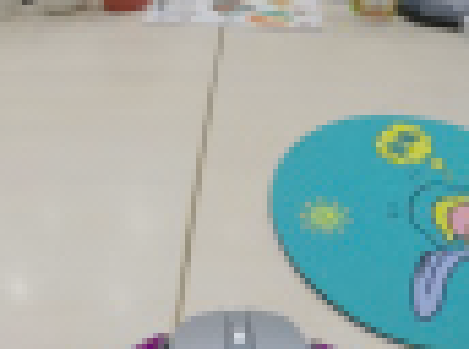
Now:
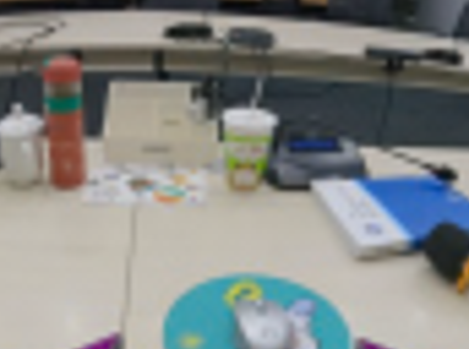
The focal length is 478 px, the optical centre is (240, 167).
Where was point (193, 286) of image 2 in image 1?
[320, 127]
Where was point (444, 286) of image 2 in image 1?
out of view
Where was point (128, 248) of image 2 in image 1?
[209, 74]
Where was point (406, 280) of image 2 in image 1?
out of view
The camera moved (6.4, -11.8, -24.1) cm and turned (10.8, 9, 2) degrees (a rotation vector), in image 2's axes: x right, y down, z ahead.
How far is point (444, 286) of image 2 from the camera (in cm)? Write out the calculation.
Match in image 1: out of view, so can't triangulate
Estimated depth: about 64.1 cm
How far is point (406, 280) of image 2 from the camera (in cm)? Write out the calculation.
Match in image 1: out of view, so can't triangulate
Estimated depth: about 64.8 cm
